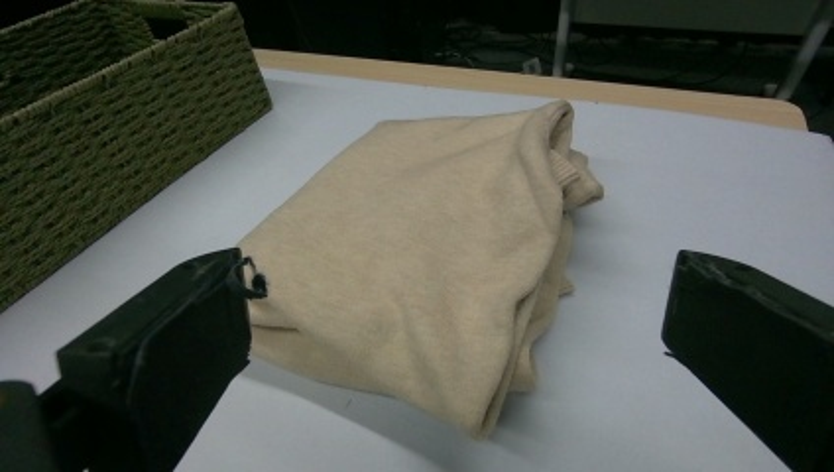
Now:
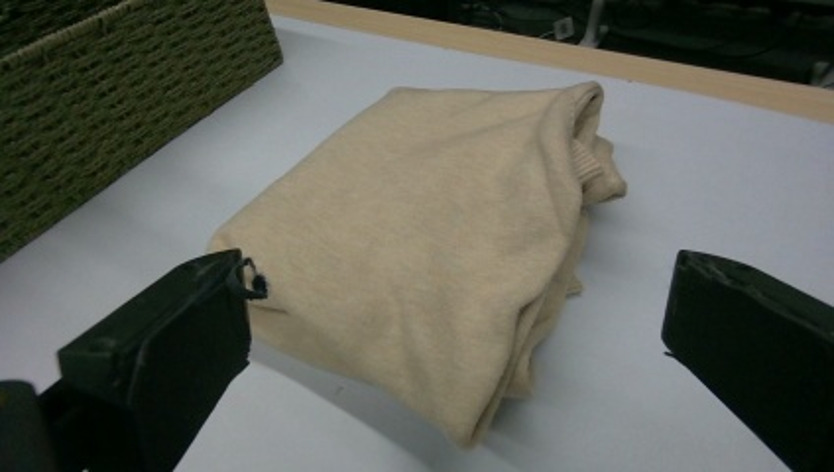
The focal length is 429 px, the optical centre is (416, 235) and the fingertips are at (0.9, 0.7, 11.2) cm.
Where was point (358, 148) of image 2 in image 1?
[352, 174]
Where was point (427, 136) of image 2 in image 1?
[415, 160]
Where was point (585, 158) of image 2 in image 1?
[562, 165]
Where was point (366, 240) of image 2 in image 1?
[366, 254]
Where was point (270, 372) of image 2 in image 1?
[279, 392]
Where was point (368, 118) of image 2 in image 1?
[359, 148]
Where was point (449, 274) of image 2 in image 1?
[447, 278]
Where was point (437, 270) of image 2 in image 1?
[435, 276]
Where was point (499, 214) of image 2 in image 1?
[489, 220]
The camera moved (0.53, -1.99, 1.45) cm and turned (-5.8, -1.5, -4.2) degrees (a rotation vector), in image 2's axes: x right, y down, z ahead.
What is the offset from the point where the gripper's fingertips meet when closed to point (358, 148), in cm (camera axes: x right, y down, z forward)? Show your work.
In image 1: (352, 174)
Lens distortion: small
Corrected for the turn = (352, 174) rotated by (5.8, 1.5, 4.2) degrees = (369, 125)
Parallax in y = 125 − 148 = -23 px
Pixels from centre = 125 − 235 = -110 px
Depth = (focal length × move down − pixels from centre × move ahead) / parallax = (429 × (-1.99) − (-110) × 1.45) / (-23) = (-853.71 − (-159.5)) / (-23) = -694.21 / (-23) = 30.2 cm
Right of the camera = (x − centre x) × depth / focal length = (358 − 416) × 30.2 / 429 = -4.1 cm
Down from the camera = (y − centre y) × depth / focal length = (148 − 235) × 30.2 / 429 = -6.1 cm
From the fingertips = (right, down, depth) − fingertips = (-4.1, -6.1, 30.2) − (0.9, 0.7, 11.2) = (-5.0, -6.8, 19.0) cm
Between the fingers? no
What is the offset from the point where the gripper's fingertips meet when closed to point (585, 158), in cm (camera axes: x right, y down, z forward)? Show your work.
In image 1: (562, 165)
Lens distortion: small
Corrected for the turn = (562, 165) rotated by (5.8, 1.5, 4.2) degrees = (584, 130)
Parallax in y = 130 − 158 = -28 px
Pixels from centre = 130 − 235 = -105 px
Depth = (focal length × move down − pixels from centre × move ahead) / parallax = (429 × (-1.99) − (-105) × 1.45) / (-28) = (-853.71 − (-152.25)) / (-28) = -701.46 / (-28) = 25.1 cm
Right of the camera = (x − centre x) × depth / focal length = (585 − 416) × 25.1 / 429 = 9.9 cm
Down from the camera = (y − centre y) × depth / focal length = (158 − 235) × 25.1 / 429 = -4.5 cm
From the fingertips = (right, down, depth) − fingertips = (9.9, -4.5, 25.1) − (0.9, 0.7, 11.2) = (9.0, -5.2, 13.9) cm
Between the fingers? no
